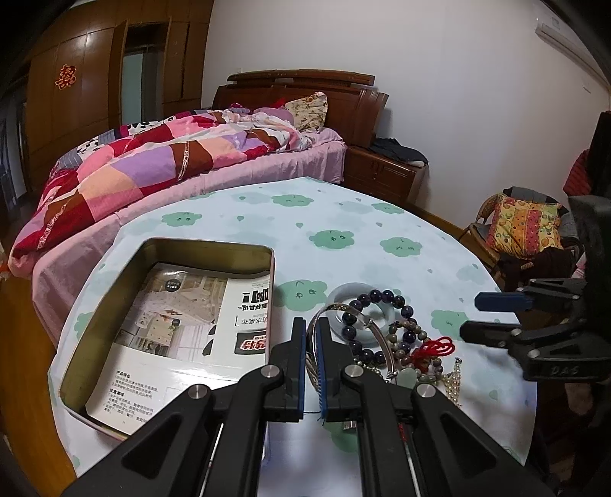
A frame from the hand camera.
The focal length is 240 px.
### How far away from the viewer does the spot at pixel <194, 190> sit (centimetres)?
~78.1 cm

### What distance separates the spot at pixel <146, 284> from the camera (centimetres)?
~21.2 cm

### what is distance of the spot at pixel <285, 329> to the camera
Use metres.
~0.209 m

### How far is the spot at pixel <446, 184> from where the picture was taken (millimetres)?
~1511 mm

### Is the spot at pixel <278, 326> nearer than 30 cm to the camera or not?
Yes

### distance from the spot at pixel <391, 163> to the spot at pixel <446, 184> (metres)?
~0.547 m

